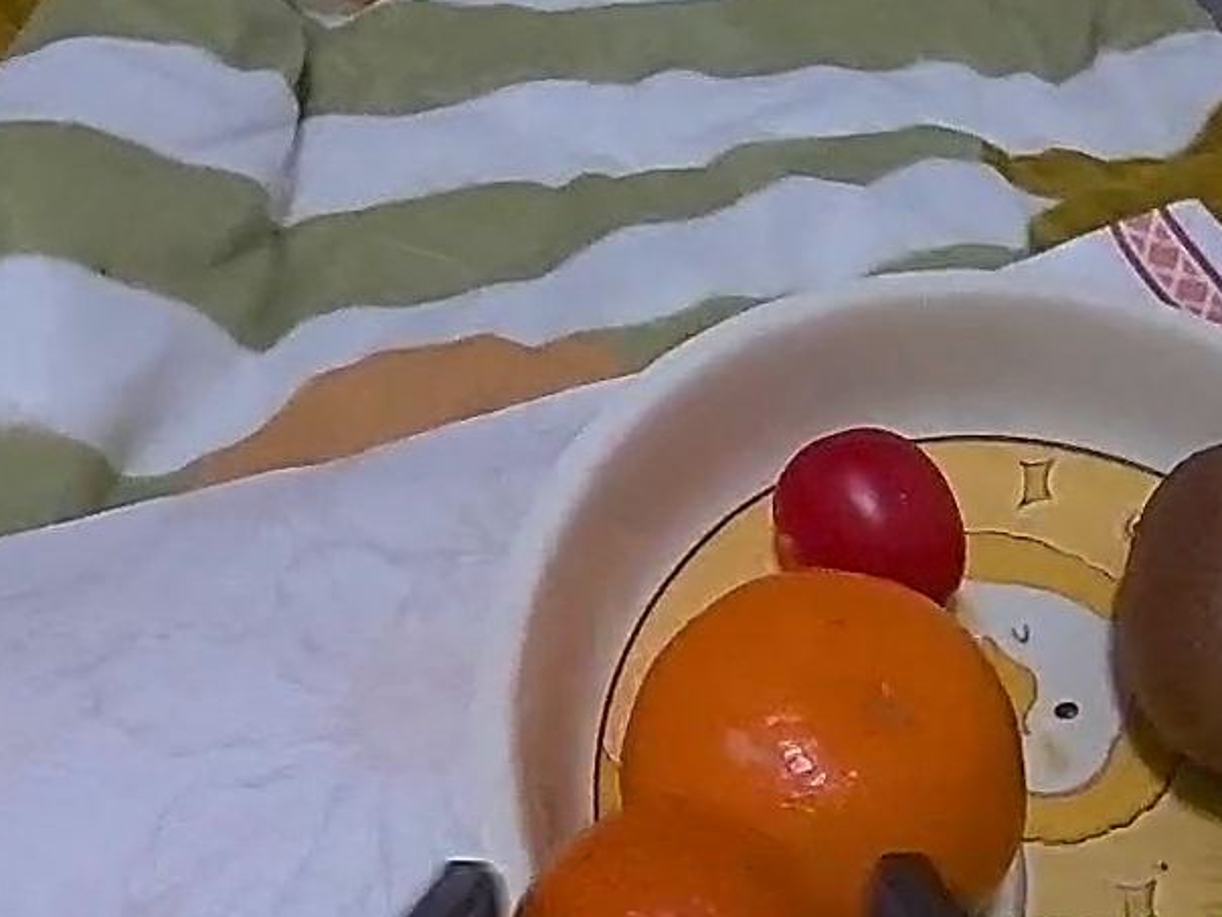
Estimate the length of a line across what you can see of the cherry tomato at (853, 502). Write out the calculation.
True span ≈ 3.3 cm
Edge pixels: (775, 484), (964, 528)
Apparent span = √((964 − 775)² + (528 − 484)²) = 194 px
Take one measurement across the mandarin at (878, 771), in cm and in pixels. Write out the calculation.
True span ≈ 5.6 cm
Edge pixels: (684, 623), (1006, 869)
Apparent span = √((1006 − 684)² + (869 − 623)²) = 405 px
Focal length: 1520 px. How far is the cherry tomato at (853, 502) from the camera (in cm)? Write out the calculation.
Depth = focal length × true span ÷ apparent span = 1520 × 3.3 ÷ 194 = 25.9 cm
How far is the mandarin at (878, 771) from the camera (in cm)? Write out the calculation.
Depth = focal length × true span ÷ apparent span = 1520 × 5.6 ÷ 405 = 21.0 cm
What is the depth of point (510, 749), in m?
0.203
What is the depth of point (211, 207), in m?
0.536
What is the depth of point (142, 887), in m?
0.216
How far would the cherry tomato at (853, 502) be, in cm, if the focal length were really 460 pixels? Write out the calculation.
Depth = focal length × true span ÷ apparent span = 460 × 3.3 ÷ 194 = 7.8 cm
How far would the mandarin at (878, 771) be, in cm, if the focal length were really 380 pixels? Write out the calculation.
Depth = focal length × true span ÷ apparent span = 380 × 5.6 ÷ 405 = 5.3 cm
